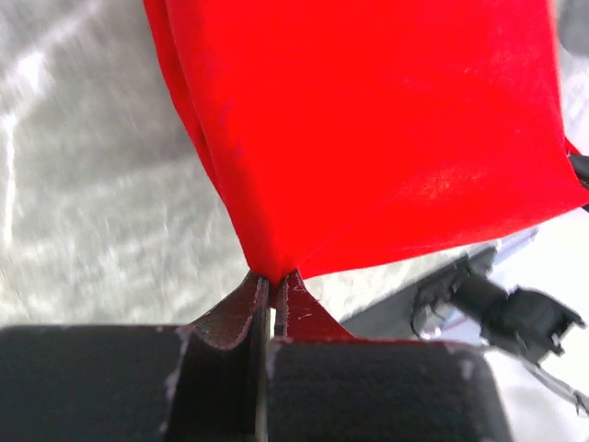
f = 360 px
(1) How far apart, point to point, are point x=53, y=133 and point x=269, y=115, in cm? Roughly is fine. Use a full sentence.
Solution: distance from point x=53, y=133 to point x=269, y=115 is roughly 10 centimeters
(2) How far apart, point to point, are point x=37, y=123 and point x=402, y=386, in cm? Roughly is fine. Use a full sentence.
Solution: distance from point x=37, y=123 to point x=402, y=386 is roughly 18 centimeters
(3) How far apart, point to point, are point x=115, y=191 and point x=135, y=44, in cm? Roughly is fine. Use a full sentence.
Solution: distance from point x=115, y=191 to point x=135, y=44 is roughly 7 centimeters
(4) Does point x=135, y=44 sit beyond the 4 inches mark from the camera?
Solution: yes
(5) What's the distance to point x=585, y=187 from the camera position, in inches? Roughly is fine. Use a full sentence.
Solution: The distance from the camera to point x=585, y=187 is 8 inches.
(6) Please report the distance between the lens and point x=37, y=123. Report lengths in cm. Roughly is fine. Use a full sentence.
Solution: From where the picture was taken, point x=37, y=123 is about 16 centimeters away.
